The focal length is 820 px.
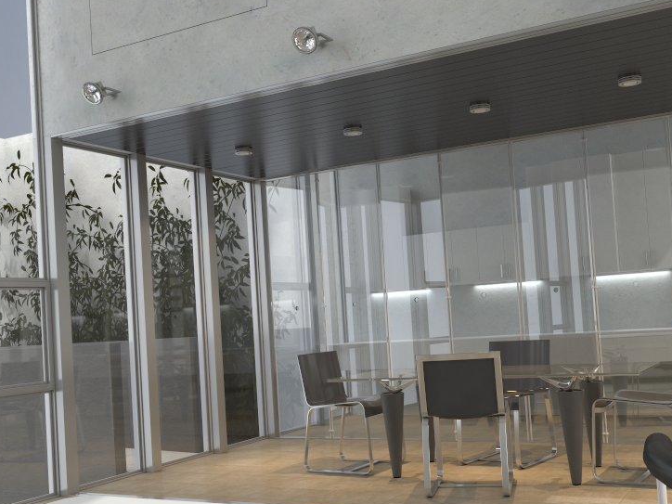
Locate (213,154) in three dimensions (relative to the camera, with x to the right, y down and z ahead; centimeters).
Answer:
(-107, -85, 730)

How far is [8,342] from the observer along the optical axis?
5.91 m

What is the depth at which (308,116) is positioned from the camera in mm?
6143

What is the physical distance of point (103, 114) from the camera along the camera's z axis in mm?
6034

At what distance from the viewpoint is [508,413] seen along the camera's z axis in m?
5.68

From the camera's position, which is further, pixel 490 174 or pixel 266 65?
pixel 490 174

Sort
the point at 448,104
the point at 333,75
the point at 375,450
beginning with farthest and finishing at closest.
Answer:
the point at 375,450, the point at 448,104, the point at 333,75

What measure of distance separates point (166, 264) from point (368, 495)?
306 cm

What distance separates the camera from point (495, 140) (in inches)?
292

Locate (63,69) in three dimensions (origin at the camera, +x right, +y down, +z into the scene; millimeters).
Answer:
(-2026, -1358, 6252)

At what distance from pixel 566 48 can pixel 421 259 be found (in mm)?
3179

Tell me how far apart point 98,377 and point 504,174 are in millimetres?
3900

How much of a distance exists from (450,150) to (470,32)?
3036mm

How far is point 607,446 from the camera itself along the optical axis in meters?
6.66

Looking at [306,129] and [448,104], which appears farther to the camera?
[306,129]

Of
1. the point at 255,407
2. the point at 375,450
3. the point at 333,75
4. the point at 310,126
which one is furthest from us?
the point at 255,407

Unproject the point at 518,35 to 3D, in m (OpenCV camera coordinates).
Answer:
(1.01, -1.19, 4.57)

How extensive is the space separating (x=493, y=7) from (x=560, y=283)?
3.16 meters

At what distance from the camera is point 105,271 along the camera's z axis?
6.79 m

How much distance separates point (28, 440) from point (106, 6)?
3.18 m

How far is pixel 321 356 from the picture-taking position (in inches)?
268

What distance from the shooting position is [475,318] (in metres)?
7.45

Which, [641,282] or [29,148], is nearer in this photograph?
[29,148]
